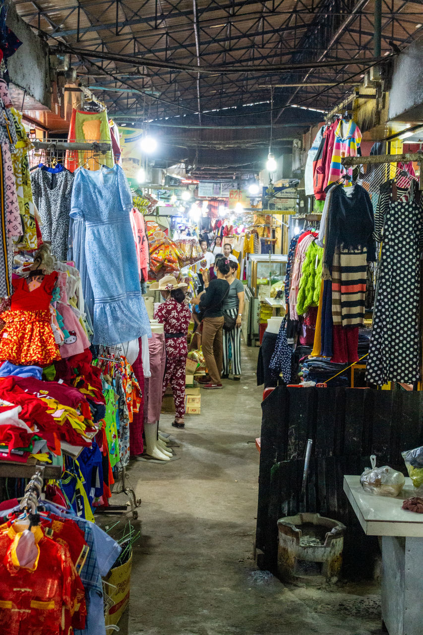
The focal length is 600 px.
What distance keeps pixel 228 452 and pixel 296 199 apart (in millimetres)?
7774

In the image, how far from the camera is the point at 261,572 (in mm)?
4121

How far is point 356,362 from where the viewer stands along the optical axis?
533 centimetres

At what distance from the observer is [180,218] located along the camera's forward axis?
46.2 ft

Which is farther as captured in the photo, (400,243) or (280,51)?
(280,51)

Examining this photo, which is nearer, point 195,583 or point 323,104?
point 195,583

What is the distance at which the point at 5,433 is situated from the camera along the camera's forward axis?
2514mm

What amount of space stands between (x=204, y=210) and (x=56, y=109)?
29.9m

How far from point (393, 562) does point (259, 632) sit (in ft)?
2.89

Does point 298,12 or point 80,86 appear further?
point 298,12

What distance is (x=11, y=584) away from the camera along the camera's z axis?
2.09 meters

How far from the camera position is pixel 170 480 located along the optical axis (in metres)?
5.78

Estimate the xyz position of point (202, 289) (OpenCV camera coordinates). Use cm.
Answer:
(-17, -51, 1104)

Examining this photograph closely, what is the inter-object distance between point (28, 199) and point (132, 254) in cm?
137

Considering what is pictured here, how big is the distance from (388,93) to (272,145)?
42.8 ft

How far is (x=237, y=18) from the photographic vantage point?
465 inches

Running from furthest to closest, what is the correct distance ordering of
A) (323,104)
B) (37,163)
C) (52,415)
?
(323,104), (37,163), (52,415)

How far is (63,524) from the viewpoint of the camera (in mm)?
2279

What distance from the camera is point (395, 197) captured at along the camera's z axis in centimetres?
429

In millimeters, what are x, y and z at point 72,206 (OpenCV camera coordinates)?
(-943, -753, 4059)

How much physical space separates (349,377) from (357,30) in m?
8.69

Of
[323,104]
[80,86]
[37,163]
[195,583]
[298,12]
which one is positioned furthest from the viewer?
[323,104]

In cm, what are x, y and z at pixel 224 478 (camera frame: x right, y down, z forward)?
(13, 158, 588)
